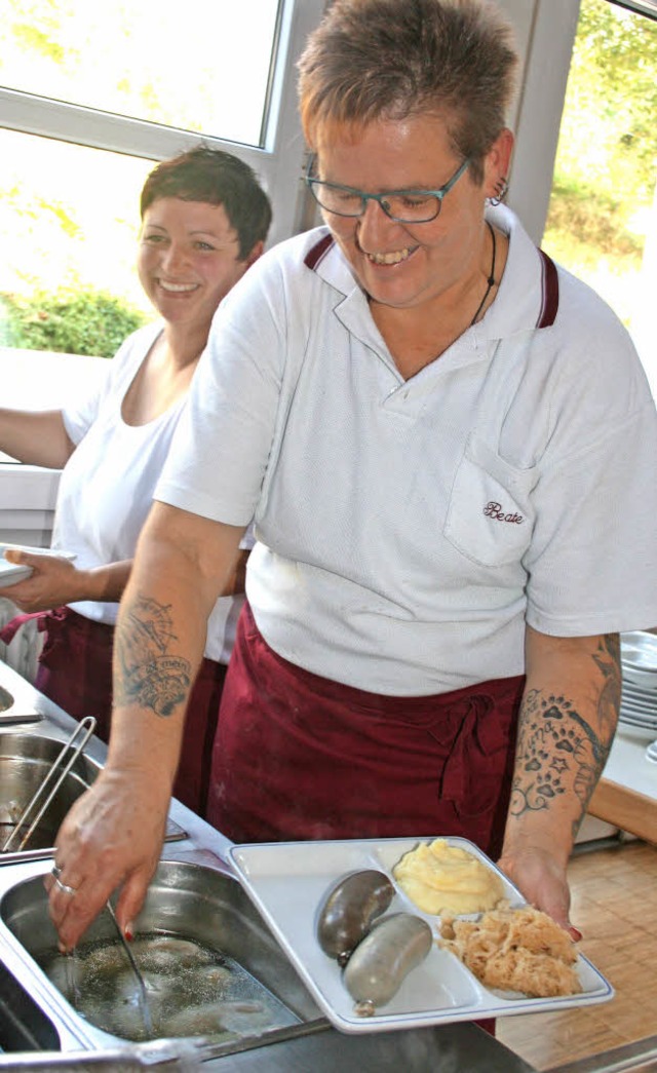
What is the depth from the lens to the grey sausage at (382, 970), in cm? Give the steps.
Edge pixels: (427, 923), (355, 1012)
Physical span across the line of sight ≈ 8.9 cm
Apparent span = √((427 − 355)² + (1012 − 923)²) = 114 px
Focal length ≈ 1150 px
Depth = focal length × physical span / apparent span = 1150 × 8.9 / 114 = 89.8 cm
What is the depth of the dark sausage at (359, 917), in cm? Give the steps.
Edge pixels: (382, 872), (322, 949)
Physical span across the line of sight ≈ 8.3 cm
Apparent span = √((382 − 322)² + (949 − 872)²) = 98 px
Depth = focal length × physical span / apparent span = 1150 × 8.3 / 98 = 97.4 cm
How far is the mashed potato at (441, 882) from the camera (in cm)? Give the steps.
Edge pixels: (394, 880), (502, 880)
Physical span across the line of sight ≈ 9.8 cm
Apparent span = 502 − 394 = 108 px
Depth = focal length × physical span / apparent span = 1150 × 9.8 / 108 = 104.4 cm
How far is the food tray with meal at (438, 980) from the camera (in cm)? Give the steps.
Edge pixels: (229, 855), (612, 997)
Physical span across the line of sight ≈ 34.1 cm
Apparent span = √((612 − 229)² + (997 − 855)²) = 408 px
Depth = focal length × physical span / apparent span = 1150 × 34.1 / 408 = 96.1 cm
